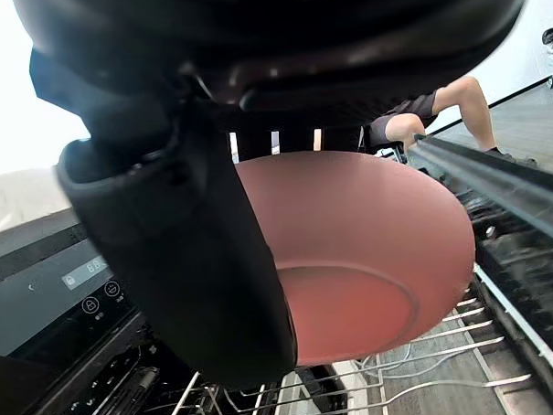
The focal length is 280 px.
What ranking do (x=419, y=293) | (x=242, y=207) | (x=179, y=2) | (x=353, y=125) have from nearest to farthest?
(x=179, y=2), (x=242, y=207), (x=353, y=125), (x=419, y=293)

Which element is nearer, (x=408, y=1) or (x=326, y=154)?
(x=408, y=1)

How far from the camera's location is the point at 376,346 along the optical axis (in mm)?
126

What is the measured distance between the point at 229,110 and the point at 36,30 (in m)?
0.030

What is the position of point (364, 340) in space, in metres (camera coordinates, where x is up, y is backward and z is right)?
(-0.060, -0.122, 0.040)

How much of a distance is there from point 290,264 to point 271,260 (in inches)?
0.97

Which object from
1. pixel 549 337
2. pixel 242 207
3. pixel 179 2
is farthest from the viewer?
pixel 549 337

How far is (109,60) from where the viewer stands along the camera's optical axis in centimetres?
4.1

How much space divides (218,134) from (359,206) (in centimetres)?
6.0

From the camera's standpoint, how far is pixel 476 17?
1.62 inches

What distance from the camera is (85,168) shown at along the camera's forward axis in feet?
0.160

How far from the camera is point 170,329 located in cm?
6.3

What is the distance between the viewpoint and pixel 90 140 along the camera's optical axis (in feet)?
0.163

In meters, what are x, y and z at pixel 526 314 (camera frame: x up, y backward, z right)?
(-0.086, -0.213, 0.201)

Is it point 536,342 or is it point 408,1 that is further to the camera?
point 536,342

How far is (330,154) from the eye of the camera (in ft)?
0.305

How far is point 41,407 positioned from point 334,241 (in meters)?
0.259

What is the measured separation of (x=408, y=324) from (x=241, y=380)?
77 millimetres

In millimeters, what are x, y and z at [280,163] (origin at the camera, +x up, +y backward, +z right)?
(14, -91, 1)

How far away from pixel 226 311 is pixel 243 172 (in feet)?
0.143

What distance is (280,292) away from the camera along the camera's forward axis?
70 millimetres

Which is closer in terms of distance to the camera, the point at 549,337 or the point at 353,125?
the point at 353,125

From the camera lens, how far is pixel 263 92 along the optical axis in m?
0.049
